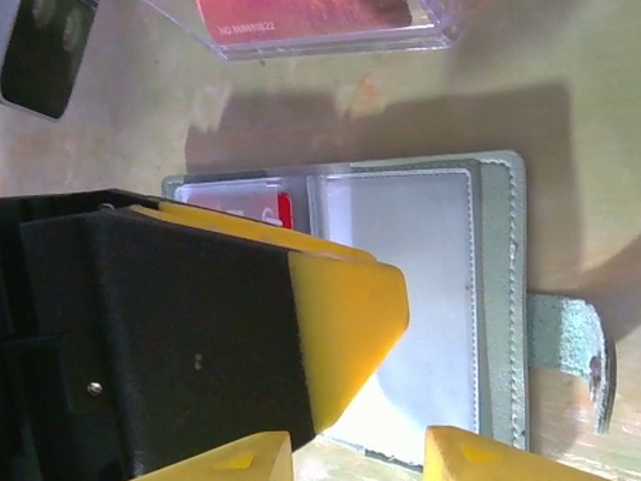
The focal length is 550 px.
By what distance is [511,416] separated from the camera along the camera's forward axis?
0.16 meters

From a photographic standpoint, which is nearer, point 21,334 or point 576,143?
point 21,334

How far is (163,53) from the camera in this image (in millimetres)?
248

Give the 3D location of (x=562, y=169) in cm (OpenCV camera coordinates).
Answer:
(6.7, -2.0, 14.9)

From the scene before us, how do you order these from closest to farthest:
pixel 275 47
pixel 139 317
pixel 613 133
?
1. pixel 139 317
2. pixel 613 133
3. pixel 275 47

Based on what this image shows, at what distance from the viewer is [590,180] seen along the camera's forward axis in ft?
0.47

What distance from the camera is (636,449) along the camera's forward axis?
14.5 centimetres

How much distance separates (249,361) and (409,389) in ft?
0.31

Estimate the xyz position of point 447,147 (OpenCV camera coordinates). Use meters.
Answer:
(0.040, -0.029, 0.169)

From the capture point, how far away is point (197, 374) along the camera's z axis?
0.10 metres

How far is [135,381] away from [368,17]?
12.8 centimetres

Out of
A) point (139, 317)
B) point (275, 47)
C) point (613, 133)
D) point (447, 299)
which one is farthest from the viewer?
point (275, 47)

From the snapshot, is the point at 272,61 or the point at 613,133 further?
the point at 272,61

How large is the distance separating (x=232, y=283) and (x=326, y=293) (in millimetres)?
17

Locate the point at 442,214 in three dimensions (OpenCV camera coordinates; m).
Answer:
(0.037, -0.008, 0.165)

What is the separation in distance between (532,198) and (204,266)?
3.94 inches

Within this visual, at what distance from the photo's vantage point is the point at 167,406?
0.328ft

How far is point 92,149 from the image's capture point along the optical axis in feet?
0.96

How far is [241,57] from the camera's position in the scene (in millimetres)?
220

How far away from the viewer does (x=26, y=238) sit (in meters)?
0.10

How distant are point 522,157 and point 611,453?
3.42 inches

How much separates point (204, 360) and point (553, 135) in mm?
111
